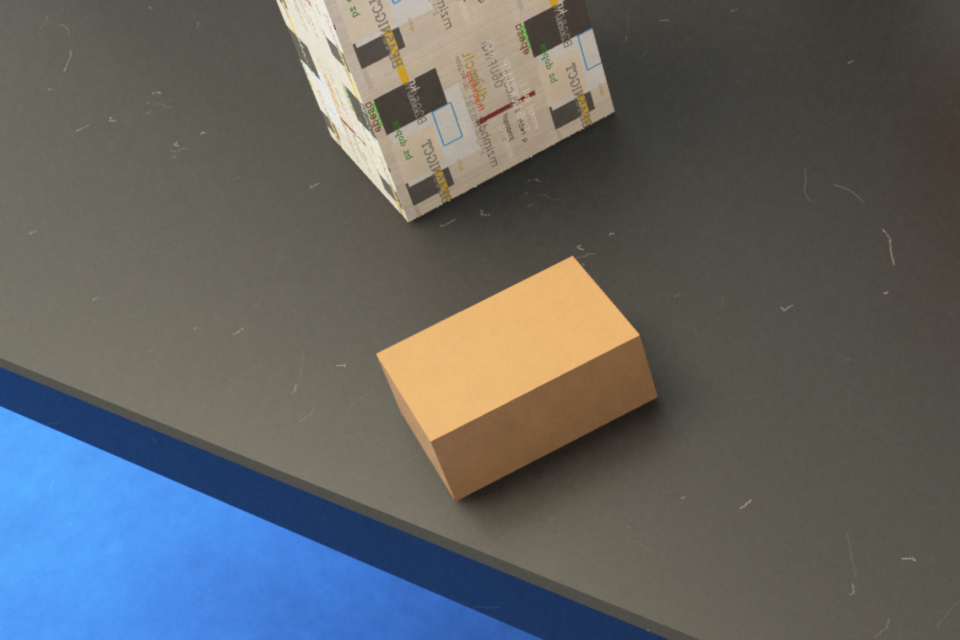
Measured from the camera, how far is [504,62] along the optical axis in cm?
54.5

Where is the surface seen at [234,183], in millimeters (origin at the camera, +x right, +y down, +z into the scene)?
(-86, -48, 606)

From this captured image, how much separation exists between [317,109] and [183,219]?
67 millimetres

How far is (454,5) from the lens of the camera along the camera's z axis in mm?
526

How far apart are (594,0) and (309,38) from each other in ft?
0.414

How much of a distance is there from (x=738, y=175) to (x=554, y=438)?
119mm

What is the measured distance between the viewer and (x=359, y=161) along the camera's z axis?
58.5 centimetres

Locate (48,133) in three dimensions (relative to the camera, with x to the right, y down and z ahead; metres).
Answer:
(-0.167, -0.072, 0.668)

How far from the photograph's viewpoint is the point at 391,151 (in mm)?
543

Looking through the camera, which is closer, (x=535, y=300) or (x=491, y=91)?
(x=535, y=300)

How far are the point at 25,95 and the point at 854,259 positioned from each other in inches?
14.31

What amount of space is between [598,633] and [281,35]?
32.7 cm

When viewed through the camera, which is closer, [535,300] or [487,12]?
[535,300]

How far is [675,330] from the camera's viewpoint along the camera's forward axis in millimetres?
488

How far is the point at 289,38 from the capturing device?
0.672 meters

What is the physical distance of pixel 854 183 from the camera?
514 mm

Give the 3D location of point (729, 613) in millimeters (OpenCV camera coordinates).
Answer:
(59, 70, 409)

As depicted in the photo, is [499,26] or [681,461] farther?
[499,26]

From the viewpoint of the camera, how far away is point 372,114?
0.533m

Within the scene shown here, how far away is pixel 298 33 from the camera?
56.8 centimetres
